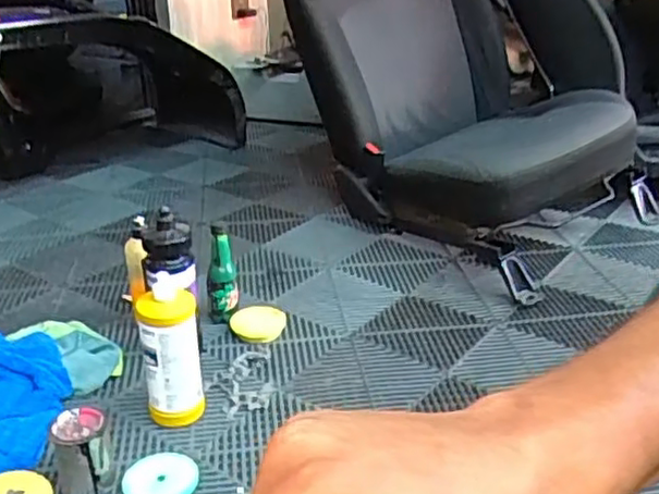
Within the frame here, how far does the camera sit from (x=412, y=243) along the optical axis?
1593 millimetres

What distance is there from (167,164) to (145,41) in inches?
15.33

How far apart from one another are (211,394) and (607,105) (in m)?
0.958

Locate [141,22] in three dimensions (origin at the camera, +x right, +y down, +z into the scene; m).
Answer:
(-0.437, -0.522, 1.691)

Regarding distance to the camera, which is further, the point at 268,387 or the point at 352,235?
the point at 352,235

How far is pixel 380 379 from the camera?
3.902 ft

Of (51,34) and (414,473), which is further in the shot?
(51,34)

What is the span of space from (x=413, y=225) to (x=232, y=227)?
0.416 m

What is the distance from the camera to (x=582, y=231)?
1619mm

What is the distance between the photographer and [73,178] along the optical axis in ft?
6.392

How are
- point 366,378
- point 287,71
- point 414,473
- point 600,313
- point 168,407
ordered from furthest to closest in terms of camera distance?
1. point 287,71
2. point 600,313
3. point 366,378
4. point 168,407
5. point 414,473

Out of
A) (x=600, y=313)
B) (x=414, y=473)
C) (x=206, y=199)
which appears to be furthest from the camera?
(x=206, y=199)

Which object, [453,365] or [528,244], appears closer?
[453,365]

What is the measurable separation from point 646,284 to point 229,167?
113.5 cm

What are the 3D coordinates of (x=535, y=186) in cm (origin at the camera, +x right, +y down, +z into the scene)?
(37.9, -11.1, 134.2)

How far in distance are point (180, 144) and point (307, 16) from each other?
882 mm

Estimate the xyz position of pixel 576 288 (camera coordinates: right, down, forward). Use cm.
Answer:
(48.4, 8.2, 142.4)

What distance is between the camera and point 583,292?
1.416 metres

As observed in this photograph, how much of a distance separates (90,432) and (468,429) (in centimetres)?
80.9

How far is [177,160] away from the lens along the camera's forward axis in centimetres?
211.5

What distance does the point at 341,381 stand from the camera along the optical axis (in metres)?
1.178

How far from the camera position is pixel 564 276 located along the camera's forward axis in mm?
1462

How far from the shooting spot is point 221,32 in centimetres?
249.2
